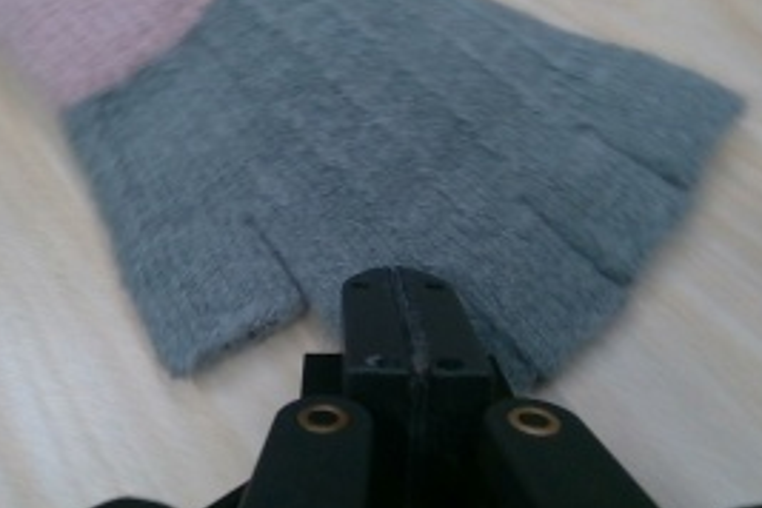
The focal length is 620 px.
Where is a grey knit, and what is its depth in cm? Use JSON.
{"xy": [395, 144], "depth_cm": 12.1}
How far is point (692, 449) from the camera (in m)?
0.107
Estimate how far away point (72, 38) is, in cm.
15.5
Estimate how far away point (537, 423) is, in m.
0.072
